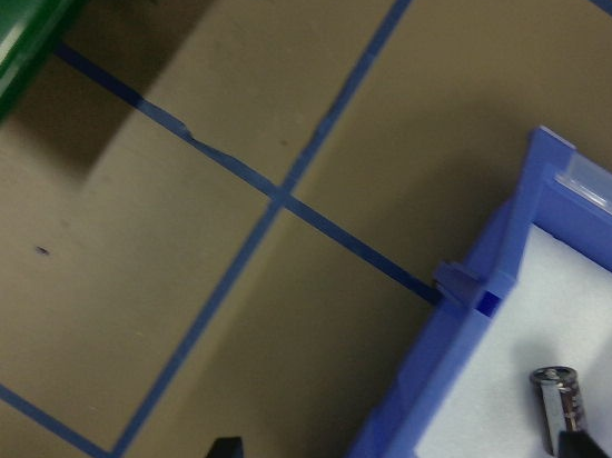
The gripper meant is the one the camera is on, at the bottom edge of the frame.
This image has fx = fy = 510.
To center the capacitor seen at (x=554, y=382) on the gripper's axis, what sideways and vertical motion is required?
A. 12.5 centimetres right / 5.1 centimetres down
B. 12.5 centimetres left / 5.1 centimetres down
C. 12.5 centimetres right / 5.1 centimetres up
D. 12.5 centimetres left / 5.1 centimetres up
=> A
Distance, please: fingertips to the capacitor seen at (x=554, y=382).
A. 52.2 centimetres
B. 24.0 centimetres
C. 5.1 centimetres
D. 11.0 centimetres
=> B
